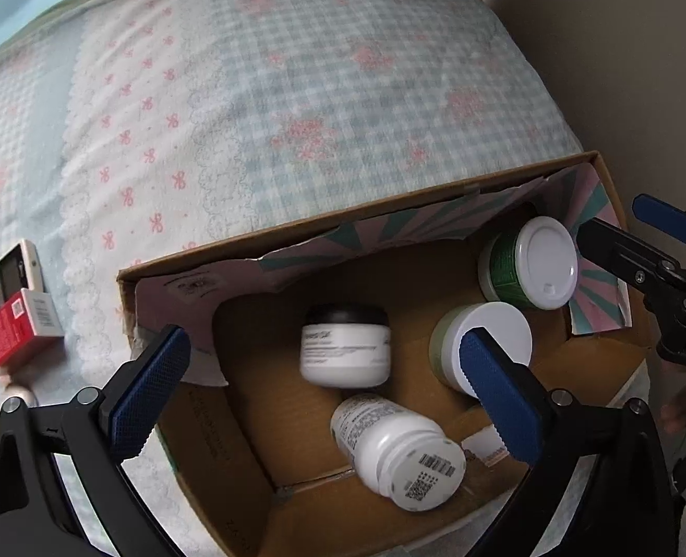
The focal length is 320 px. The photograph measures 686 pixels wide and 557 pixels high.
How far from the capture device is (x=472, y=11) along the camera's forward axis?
0.308m

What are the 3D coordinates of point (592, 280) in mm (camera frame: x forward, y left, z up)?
(214, -212, -10)

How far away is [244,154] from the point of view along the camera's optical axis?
23.4 centimetres

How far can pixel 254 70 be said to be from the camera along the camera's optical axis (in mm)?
245

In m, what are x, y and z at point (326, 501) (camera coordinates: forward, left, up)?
(0.173, 0.008, -0.147)

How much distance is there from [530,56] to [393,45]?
420 millimetres

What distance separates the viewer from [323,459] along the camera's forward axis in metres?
0.212

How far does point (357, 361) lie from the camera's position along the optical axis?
0.176 metres

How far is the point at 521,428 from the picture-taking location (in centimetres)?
6.8

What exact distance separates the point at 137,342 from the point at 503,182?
200 mm

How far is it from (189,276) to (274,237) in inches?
1.86

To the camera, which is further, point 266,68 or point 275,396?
point 266,68

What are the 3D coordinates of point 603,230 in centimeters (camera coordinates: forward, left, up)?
(10.4, -11.4, 1.6)

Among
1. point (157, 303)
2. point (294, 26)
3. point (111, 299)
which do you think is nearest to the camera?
point (157, 303)

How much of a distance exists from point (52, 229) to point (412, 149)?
1.095ft

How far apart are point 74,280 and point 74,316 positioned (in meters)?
0.030

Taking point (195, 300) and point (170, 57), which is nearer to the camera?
point (195, 300)

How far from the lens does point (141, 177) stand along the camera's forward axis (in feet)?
0.713

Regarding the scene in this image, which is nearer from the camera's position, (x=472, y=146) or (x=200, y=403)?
(x=200, y=403)

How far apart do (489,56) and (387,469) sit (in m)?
0.424

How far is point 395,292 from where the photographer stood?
235mm

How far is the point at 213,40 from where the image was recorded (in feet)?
0.798

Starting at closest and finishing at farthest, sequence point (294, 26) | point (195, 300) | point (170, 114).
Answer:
point (195, 300) < point (170, 114) < point (294, 26)
